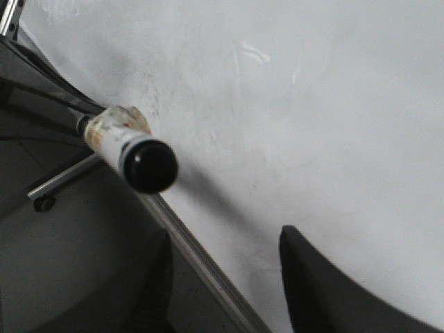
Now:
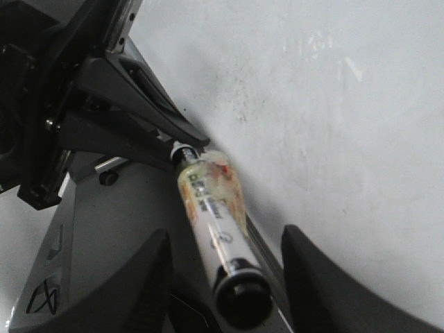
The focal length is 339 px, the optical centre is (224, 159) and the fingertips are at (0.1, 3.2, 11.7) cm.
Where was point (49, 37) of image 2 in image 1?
out of view
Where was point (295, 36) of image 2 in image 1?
[192, 25]
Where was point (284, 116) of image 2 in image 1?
[192, 105]
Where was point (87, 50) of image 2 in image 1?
out of view
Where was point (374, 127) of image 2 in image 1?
[269, 103]
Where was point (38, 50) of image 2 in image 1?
out of view
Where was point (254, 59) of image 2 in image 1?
[159, 52]
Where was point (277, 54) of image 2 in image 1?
[178, 45]
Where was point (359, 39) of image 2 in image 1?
[247, 21]
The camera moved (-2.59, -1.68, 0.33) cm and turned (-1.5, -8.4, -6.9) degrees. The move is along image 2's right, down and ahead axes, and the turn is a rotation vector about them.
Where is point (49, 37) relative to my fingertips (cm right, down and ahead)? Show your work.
Same point in image 1: out of view, so can't triangulate
Estimated depth: about 18.2 cm
Right of the camera: about -9.3 cm
Down from the camera: about -6.4 cm
From the fingertips = (right, down, depth) - fingertips = (-9.3, -6.4, 18.2) - (0.1, 3.2, 11.7) = (-9.4, -9.6, 6.5) cm
Between the fingers? no
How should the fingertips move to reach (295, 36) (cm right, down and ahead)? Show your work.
Same point in image 1: (192, 25)
Lens distortion: small
Corrected for the turn = (192, 25) rotated by (1.5, 8.4, 6.9) degrees = (259, 15)
Parallax in x = 259 - 295 = -36 px
Pixels from centre = 259 - 224 = 35 px
Depth = (focal length * move right - pixels from centre * move ahead) / parallax = (339 * (-2.59) - 35 * 0.33) / (-36) = (-878.01 - 11.55) / (-36) = -889.56 / (-36) = 24.7 cm
Right of the camera = (x - centre x) * depth / focal length = (295 - 224) * 24.7 / 339 = 5.2 cm
Down from the camera = (y - centre y) * depth / focal length = (36 - 159) * 24.7 / 339 = -9.0 cm
From the fingertips = (right, down, depth) - fingertips = (5.2, -9.0, 24.7) - (0.1, 3.2, 11.7) = (5.1, -12.2, 13.0) cm
Between the fingers? no
